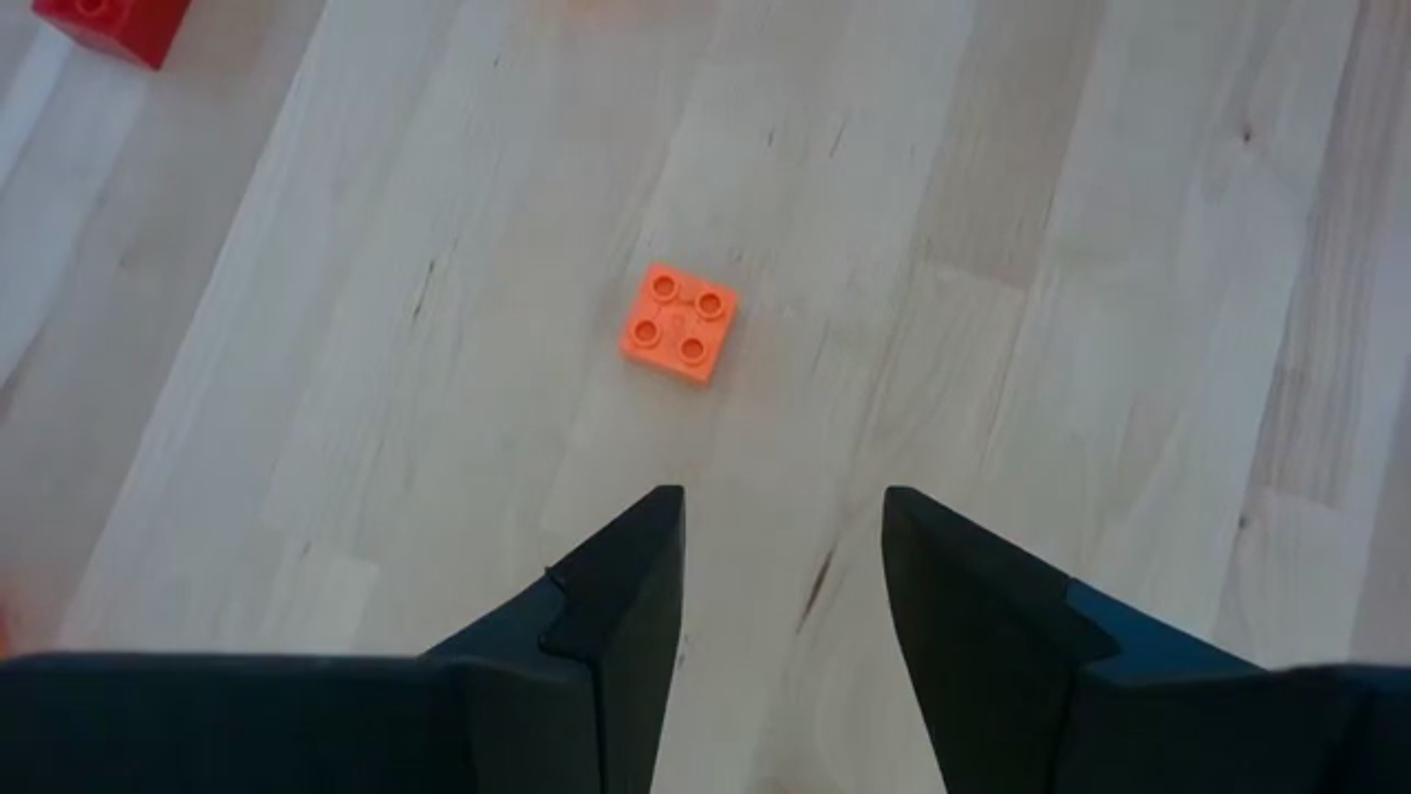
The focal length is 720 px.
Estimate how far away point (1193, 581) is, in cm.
24.7
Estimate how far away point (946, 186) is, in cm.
26.2
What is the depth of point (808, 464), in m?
0.248
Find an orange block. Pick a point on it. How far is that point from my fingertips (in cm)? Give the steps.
Where the fingertips would meet: pixel (778, 529), depth ≈ 11.0 cm
Orange block: pixel (677, 325), depth ≈ 23.4 cm
Ahead = object depth - fingertip depth = 23.4 - 11.0 = 12.4 cm
Right of the fingertips ≈ -2.1 cm
Down from the fingertips ≈ -4.5 cm
Straight-line distance = √(ahead² + right² + down²) = √(12.4² + (-2.1)² + (-4.5)²) = 13.4 cm
